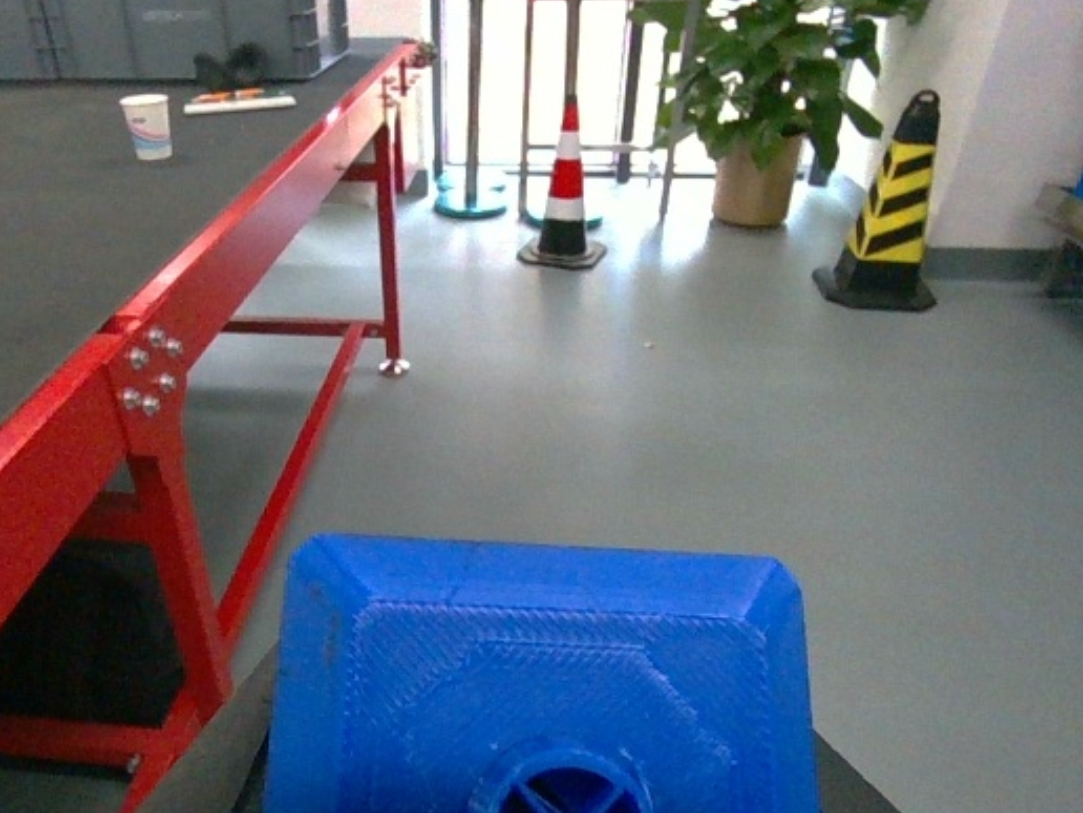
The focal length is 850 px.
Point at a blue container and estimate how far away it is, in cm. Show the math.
Pixel: (534, 742)
Edge pixels: (271, 739), (811, 739)
Size in pixels = 811 - 271 = 540 px
True size ≈ 4.3 cm
Depth = focal length * true size / size in pixels = 850 * 4.3 / 540 = 6.8 cm
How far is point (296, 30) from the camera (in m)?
1.803
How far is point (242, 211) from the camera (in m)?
1.075
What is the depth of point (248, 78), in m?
1.770
